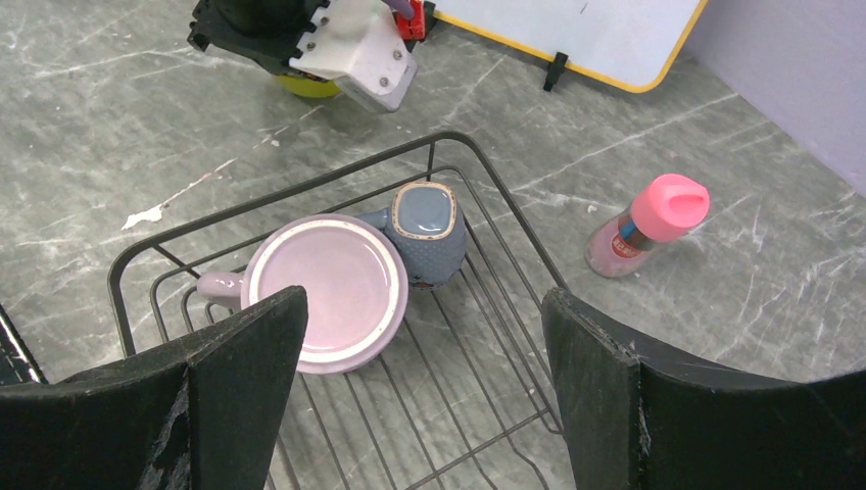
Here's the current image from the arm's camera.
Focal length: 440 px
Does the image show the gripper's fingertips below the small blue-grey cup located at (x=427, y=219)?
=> yep
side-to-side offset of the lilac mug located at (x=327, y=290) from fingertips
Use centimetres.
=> left 6.5cm
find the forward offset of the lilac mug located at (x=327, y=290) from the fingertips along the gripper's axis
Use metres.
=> 0.073m
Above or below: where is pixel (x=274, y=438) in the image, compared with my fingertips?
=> below
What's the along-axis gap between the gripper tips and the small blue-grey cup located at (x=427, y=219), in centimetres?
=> 11.7cm
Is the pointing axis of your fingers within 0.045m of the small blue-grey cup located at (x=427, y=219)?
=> nope
